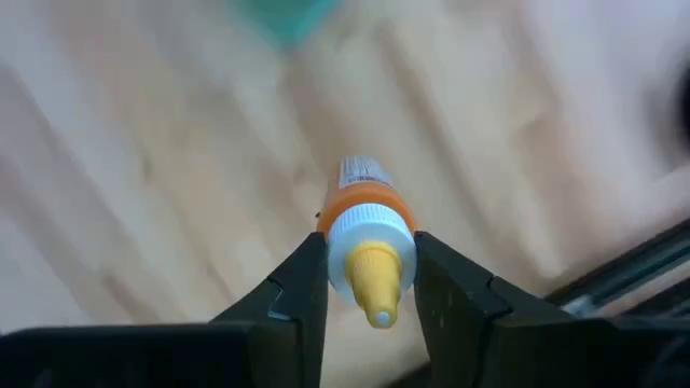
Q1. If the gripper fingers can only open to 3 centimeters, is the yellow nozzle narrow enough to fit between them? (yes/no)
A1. Yes.

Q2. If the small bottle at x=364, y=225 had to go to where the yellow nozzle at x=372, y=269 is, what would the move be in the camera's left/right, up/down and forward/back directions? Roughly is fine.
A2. Right by 0 centimeters, down by 1 centimeter and back by 1 centimeter.

